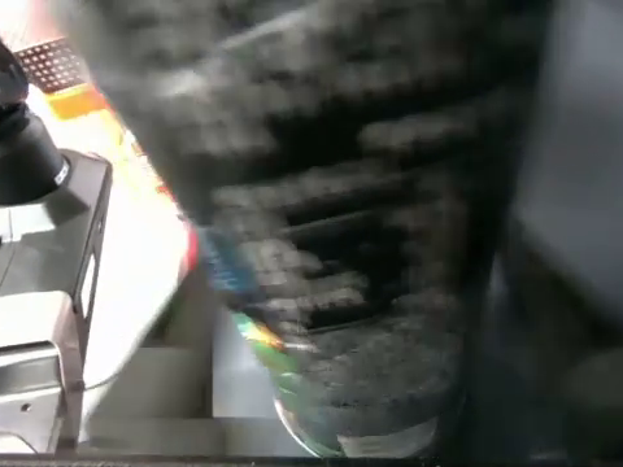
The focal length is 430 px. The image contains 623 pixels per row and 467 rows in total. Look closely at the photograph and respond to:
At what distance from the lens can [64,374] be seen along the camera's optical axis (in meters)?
0.34

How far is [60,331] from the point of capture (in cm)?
34.7

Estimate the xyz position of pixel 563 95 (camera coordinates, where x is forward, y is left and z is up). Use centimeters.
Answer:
(26.8, -16.7, 9.1)

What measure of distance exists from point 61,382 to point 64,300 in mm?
69

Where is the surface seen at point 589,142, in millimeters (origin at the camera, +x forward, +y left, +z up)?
(234, -161, 53)

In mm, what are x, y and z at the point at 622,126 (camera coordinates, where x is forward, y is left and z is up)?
(238, -184, 64)

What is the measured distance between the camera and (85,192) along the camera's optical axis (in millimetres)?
445

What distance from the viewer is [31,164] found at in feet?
1.36

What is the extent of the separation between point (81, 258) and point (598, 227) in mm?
407

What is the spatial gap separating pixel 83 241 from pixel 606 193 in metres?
0.42

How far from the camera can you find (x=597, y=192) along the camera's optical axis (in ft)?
0.68

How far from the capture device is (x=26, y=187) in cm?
41.8

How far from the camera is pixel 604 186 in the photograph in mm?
210

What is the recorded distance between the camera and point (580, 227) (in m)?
0.20

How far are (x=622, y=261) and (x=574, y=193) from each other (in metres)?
0.04

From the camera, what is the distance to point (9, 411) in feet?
1.04
